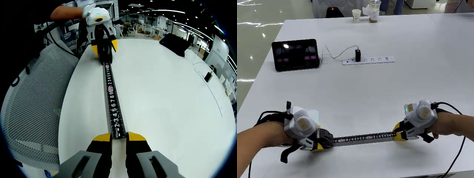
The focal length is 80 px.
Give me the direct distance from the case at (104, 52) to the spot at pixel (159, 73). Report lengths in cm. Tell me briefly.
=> Around 19.3 centimeters, point to point.
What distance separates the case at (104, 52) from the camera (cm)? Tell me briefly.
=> Roughly 23.3 centimeters.
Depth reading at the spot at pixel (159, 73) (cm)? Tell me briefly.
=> 22.2 centimeters, roughly.
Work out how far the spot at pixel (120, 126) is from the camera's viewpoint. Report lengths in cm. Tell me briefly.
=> About 12.2 centimeters from the camera.
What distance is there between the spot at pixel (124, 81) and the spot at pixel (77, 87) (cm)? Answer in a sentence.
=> I'd say 13.5 centimeters.
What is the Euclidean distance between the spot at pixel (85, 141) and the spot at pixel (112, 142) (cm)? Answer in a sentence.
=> That's roughly 5.2 centimeters.
